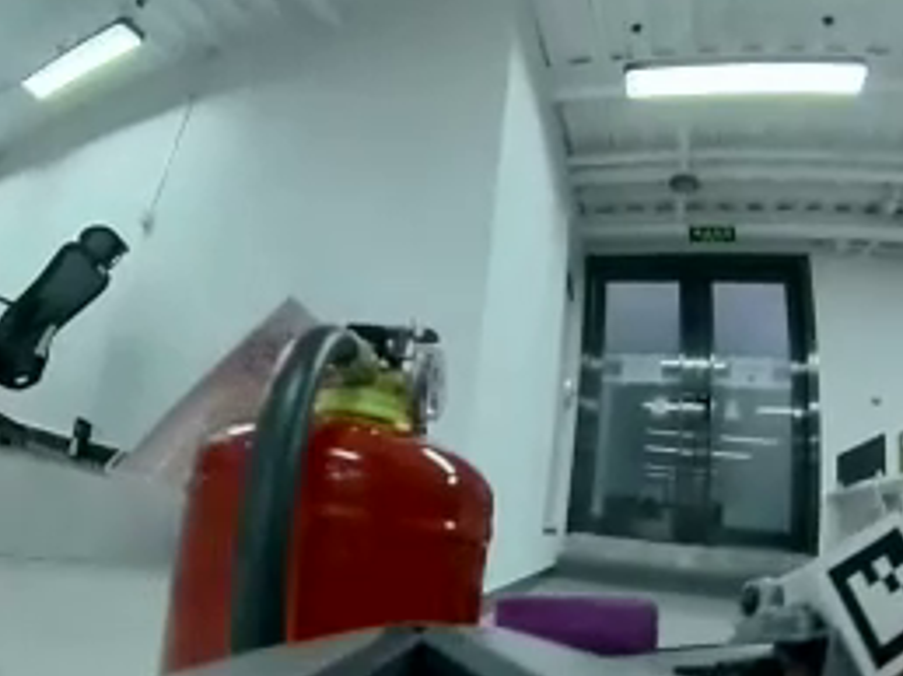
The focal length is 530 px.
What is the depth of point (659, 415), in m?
3.814
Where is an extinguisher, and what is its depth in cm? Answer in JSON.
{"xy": [330, 520], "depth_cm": 16.3}
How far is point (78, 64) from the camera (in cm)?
257.4
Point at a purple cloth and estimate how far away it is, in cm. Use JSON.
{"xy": [603, 625], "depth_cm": 23.2}
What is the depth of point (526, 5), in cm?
228.2
